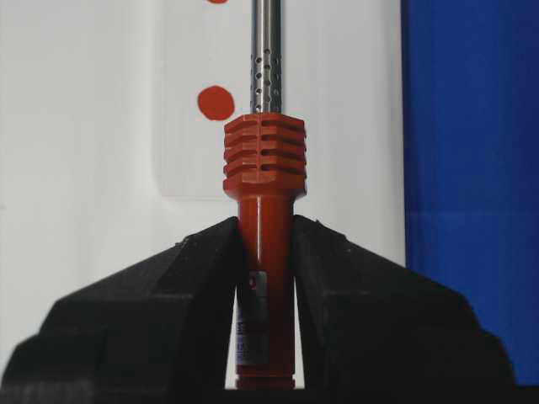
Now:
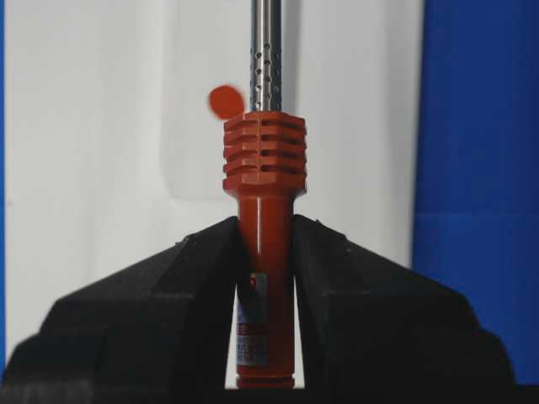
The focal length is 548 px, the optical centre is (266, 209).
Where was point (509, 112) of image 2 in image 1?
[497, 111]
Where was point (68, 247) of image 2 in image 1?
[61, 249]
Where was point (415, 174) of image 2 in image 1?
[407, 174]
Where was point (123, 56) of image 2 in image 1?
[116, 61]
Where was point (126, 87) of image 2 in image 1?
[119, 91]
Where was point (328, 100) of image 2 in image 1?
[318, 102]
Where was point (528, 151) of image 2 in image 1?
[518, 149]
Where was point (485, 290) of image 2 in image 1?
[481, 289]
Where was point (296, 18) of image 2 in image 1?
[285, 22]
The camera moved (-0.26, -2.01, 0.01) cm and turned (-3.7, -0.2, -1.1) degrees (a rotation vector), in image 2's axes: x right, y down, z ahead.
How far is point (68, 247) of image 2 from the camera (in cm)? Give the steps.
Match in image 1: (61, 249)
Lens distortion: small
Corrected for the turn = (61, 249) rotated by (3.7, 0.2, 1.1) degrees = (63, 210)
Disparity in y = 210 − 247 = -37 px
Pixels from centre = 210 − 209 = 1 px
Depth = (focal length × move down − pixels from centre × move ahead) / disparity = (548 × (-2.01) − 1 × 0.01) / (-37) = (-1101.48 − 0.01) / (-37) = -1101.49 / (-37) = 29.8 cm
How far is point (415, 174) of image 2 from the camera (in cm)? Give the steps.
Match in image 1: (407, 174)
Lens distortion: small
Corrected for the turn = (407, 174) rotated by (3.7, 0.2, 1.1) degrees = (411, 141)
Disparity in y = 141 − 174 = -33 px
Pixels from centre = 141 − 209 = -68 px
Depth = (focal length × move down − pixels from centre × move ahead) / disparity = (548 × (-2.01) − (-68) × 0.01) / (-33) = (-1101.48 − (-0.68)) / (-33) = -1100.8 / (-33) = 33.4 cm
